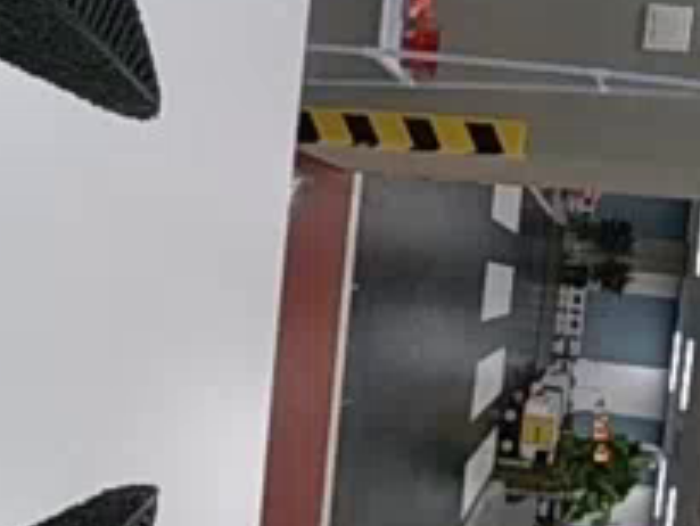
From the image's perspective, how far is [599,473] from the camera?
8.633 metres

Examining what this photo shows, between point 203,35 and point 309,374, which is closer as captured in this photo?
point 203,35

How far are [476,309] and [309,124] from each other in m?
4.263

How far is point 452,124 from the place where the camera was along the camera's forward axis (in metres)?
2.151

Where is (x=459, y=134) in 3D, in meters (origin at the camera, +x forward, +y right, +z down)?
(2.148, 0.322, -0.371)

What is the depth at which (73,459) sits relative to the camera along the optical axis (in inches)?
16.34

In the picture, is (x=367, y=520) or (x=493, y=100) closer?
(x=493, y=100)

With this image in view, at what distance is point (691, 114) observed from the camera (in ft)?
6.290

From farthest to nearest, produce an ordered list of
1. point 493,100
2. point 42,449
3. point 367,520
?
point 367,520 > point 493,100 > point 42,449

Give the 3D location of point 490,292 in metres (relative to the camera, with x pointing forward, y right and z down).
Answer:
(6.885, 1.333, 0.275)

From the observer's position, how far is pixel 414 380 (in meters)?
4.542

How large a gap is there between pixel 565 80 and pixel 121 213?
1.824 metres

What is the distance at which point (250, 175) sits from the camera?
0.574m

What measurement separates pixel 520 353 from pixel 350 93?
8020 millimetres

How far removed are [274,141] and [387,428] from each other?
11.706ft

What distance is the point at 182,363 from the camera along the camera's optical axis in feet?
1.659

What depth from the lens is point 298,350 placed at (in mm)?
2759

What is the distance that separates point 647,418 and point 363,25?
41.184 feet

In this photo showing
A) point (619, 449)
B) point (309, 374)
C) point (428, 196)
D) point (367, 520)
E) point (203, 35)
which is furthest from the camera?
point (619, 449)

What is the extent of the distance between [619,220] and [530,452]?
20.914 feet

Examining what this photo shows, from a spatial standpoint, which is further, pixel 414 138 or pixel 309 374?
pixel 309 374

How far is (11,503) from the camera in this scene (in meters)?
0.375

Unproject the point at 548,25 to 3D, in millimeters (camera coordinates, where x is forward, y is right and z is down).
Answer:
(2065, 562, -671)
